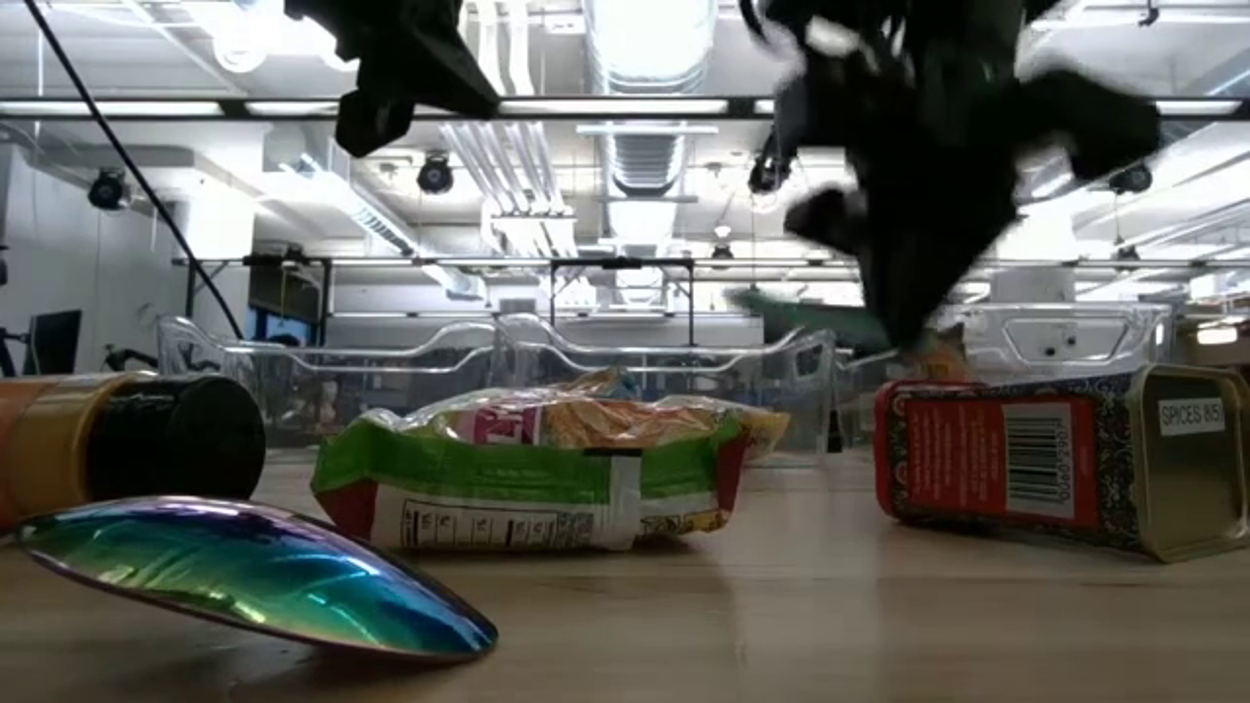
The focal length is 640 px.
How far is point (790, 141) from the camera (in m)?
0.321
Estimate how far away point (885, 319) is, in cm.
30.4
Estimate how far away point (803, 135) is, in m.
0.314
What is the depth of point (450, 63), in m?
0.402
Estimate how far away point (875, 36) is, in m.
0.270
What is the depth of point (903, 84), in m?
0.289
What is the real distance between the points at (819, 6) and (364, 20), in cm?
28.8
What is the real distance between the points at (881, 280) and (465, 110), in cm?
28.5
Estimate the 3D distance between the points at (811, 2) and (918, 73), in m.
0.072
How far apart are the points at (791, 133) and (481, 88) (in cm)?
21.2
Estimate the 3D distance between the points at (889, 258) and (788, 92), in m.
0.096
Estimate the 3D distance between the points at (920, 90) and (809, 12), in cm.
7.8
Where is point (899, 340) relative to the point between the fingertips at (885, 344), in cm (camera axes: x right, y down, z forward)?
0.4, -0.2, -0.6
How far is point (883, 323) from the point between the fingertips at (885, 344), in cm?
1.2
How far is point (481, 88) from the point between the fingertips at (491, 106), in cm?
1.4
